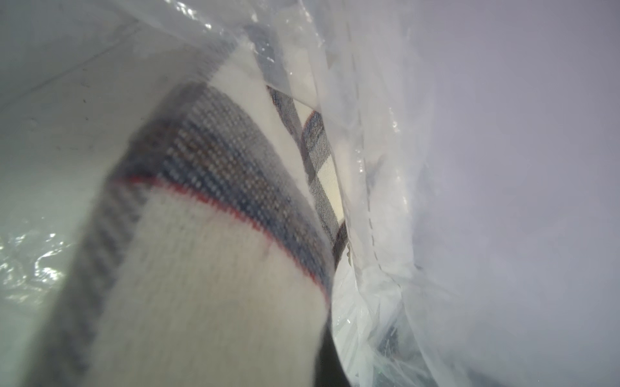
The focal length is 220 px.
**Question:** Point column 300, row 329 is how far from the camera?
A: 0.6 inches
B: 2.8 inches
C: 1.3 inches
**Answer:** B

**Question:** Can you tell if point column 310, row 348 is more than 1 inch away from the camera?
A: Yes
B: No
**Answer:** A

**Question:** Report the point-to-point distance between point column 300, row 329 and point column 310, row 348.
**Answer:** 0.2 inches

